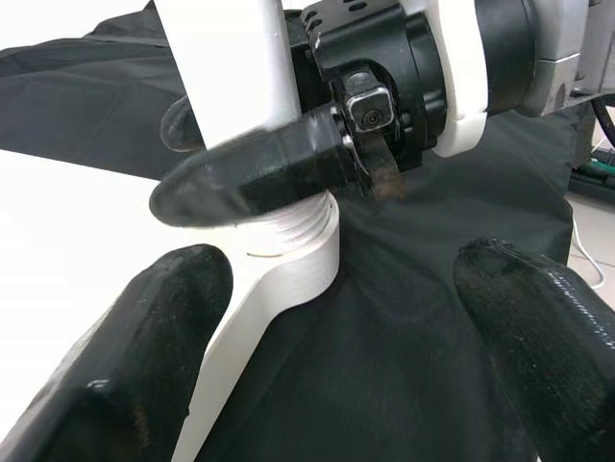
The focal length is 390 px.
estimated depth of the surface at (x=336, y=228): 16.4 cm
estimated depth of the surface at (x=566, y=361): 6.1 cm
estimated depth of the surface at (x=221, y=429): 14.4 cm
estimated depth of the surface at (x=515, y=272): 7.6 cm
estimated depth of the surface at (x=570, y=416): 5.9 cm
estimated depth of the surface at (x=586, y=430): 5.6 cm
